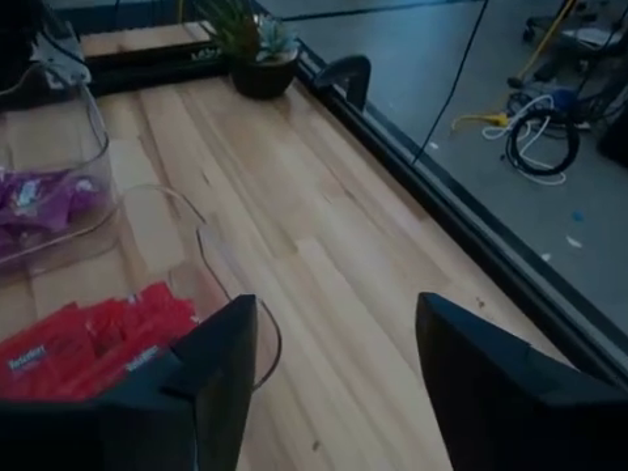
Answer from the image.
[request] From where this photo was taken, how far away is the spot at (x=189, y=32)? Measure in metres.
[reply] Around 0.681 m
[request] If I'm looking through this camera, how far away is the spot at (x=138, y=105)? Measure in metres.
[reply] Around 0.537 m
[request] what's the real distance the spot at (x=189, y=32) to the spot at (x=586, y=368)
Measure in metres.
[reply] Around 0.690 m
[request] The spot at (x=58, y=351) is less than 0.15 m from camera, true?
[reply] No
